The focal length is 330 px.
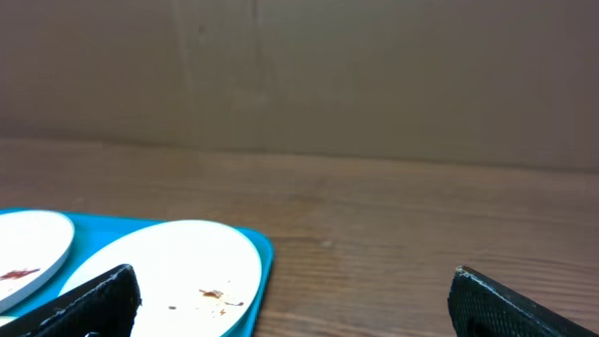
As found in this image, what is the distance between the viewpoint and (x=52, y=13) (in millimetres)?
600

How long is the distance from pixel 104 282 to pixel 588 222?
1.874 ft

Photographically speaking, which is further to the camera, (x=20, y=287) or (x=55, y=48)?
(x=55, y=48)

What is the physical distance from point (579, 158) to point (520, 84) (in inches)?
6.82

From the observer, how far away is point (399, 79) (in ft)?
1.808

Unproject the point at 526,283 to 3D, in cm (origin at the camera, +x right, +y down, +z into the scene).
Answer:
(23.8, 12.0, 34.5)

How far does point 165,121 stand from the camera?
0.659m

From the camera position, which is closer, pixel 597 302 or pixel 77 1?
pixel 597 302

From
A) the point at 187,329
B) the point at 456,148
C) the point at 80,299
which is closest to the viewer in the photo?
the point at 80,299

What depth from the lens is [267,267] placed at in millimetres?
345

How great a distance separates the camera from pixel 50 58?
2.113ft

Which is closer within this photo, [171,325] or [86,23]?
[171,325]

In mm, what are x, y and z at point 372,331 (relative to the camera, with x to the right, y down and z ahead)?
(65, 146, 293)

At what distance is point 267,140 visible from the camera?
2.096ft

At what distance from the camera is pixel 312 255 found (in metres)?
0.383

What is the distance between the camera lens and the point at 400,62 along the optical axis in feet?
1.770

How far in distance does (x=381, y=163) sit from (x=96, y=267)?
1.554 feet

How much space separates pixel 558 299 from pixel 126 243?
456 mm

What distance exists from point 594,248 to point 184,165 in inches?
24.20

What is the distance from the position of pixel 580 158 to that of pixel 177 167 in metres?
0.705

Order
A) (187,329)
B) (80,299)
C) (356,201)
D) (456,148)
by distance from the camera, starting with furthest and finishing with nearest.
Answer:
(456,148), (356,201), (187,329), (80,299)

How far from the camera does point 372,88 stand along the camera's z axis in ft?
1.852

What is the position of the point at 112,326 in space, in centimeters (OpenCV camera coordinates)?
(-4.8, 4.1, 8.3)
